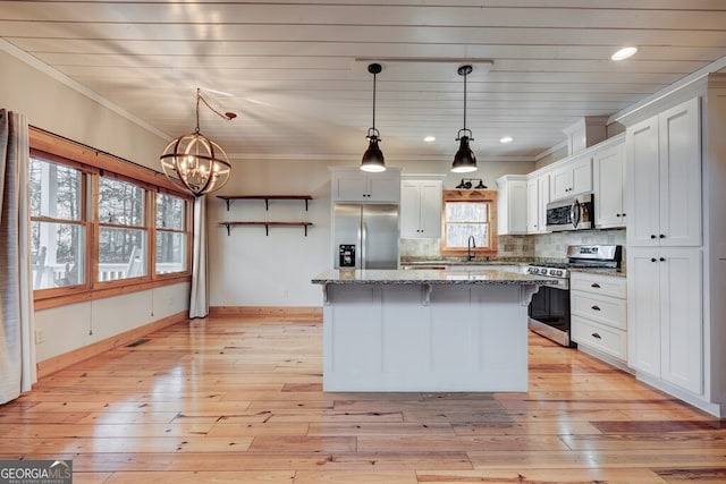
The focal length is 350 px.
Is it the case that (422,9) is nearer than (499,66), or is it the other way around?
(422,9)

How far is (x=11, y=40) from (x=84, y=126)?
0.96 metres

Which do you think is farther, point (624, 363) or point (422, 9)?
point (624, 363)

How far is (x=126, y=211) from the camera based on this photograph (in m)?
4.18

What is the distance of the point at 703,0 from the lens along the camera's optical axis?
2.10m

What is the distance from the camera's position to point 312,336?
4.37m

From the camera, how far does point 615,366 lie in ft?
10.9

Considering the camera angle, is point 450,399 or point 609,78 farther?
point 609,78

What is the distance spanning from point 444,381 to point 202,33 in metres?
3.06

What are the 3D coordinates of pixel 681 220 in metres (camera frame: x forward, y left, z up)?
(2.45, -2.21, 0.15)

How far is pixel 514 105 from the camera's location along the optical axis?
3.69m

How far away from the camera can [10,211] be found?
8.21 ft

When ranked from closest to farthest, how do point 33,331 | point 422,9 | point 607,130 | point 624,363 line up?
1. point 422,9
2. point 33,331
3. point 624,363
4. point 607,130

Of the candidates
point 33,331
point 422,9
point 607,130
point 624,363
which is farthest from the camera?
point 607,130

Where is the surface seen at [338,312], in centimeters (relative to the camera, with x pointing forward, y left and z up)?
(268, 18, -53)

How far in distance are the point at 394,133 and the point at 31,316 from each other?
13.1 feet

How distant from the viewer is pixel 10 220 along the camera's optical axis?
250 cm

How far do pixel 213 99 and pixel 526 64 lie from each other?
291 cm

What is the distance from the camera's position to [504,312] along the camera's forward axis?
2678mm

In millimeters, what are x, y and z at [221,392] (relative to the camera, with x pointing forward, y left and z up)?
(2693, 1076, -1150)

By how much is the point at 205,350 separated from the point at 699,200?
173 inches

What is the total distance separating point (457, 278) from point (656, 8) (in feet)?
6.78

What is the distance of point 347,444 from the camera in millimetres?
2004
